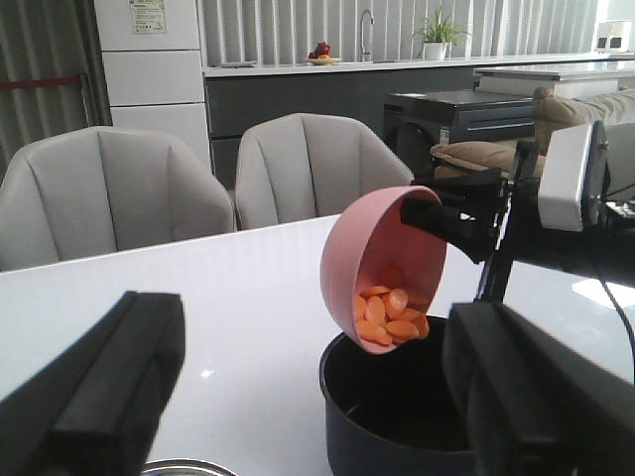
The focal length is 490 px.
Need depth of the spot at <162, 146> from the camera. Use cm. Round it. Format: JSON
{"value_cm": 113}
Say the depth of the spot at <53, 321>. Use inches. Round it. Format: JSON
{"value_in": 25}
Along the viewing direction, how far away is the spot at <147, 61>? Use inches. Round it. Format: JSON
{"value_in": 116}
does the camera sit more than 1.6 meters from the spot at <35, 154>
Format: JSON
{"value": false}
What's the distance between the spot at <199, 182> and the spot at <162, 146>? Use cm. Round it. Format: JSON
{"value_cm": 13}
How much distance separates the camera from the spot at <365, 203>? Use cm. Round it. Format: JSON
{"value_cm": 36}
